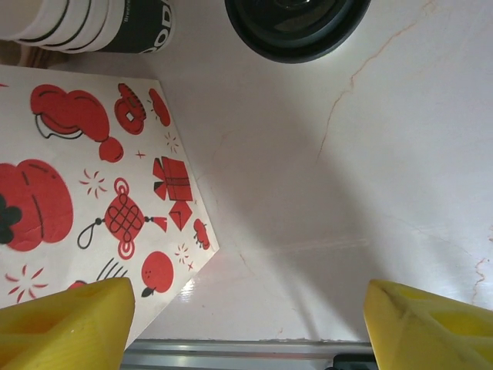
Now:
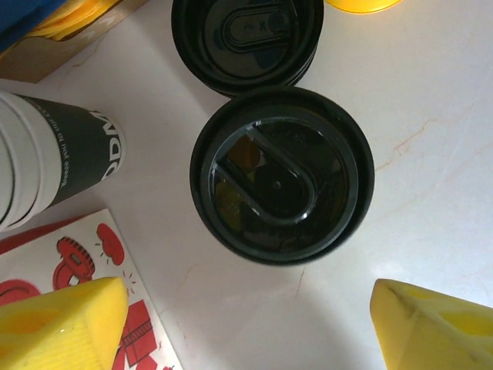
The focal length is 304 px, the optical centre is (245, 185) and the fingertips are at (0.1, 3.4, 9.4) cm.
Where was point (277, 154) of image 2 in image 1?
out of view
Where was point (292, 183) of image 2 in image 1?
out of view
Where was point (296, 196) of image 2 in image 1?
out of view
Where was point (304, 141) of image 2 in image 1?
out of view
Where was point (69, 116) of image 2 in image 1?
out of view
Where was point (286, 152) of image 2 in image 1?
out of view
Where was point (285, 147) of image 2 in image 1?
out of view
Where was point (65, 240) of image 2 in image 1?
[124, 86]
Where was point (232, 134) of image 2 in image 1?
out of view
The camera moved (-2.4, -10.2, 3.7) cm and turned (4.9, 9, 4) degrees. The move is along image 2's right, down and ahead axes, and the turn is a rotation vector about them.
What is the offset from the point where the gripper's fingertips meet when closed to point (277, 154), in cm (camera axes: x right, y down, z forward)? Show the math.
Same point in image 1: out of view, so can't triangulate
Estimated depth ≈ 13.2 cm
Right of the camera = (x - centre x) × depth / focal length = (277 - 245) × 13.2 / 304 = 1.4 cm
Down from the camera = (y - centre y) × depth / focal length = (154 - 185) × 13.2 / 304 = -1.3 cm
Offset = (right, down, depth) - fingertips = (1.4, -1.3, 13.2) - (0.1, 3.4, 9.4) = (1.3, -4.7, 3.8) cm
Between the fingers? no
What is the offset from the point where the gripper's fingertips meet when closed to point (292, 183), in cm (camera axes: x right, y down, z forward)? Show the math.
Same point in image 1: out of view, so can't triangulate
Estimated depth ≈ 13.7 cm
Right of the camera = (x - centre x) × depth / focal length = (292 - 245) × 13.7 / 304 = 2.1 cm
Down from the camera = (y - centre y) × depth / focal length = (183 - 185) × 13.7 / 304 = -0.1 cm
Offset = (right, down, depth) - fingertips = (2.1, -0.1, 13.7) - (0.1, 3.4, 9.4) = (2.0, -3.5, 4.3) cm
Between the fingers? no
